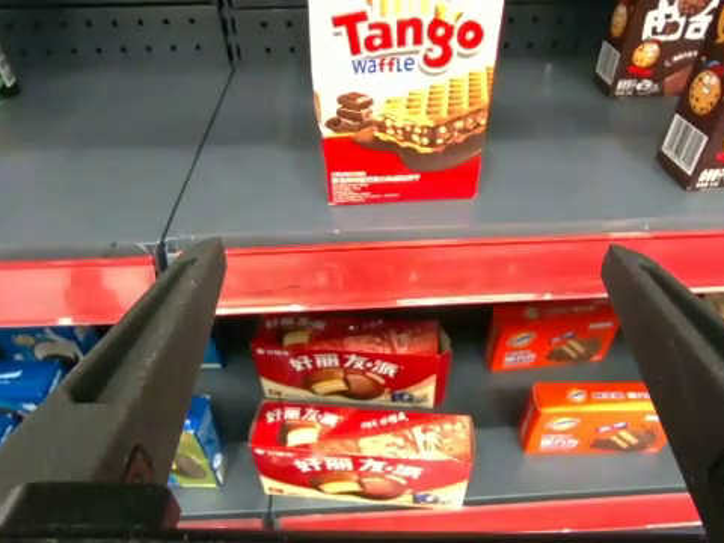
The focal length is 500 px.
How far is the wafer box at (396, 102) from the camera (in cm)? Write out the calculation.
True span ~ 9.7 cm
Opposite edges: (315, 102), (490, 102)
Apparent span = 490 - 315 = 175 px
Distance from the camera = focal length * true span / apparent span = 500 * 9.7 / 175 = 27.7 cm
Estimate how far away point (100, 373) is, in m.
0.083
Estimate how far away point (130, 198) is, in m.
0.327
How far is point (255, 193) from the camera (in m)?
0.326
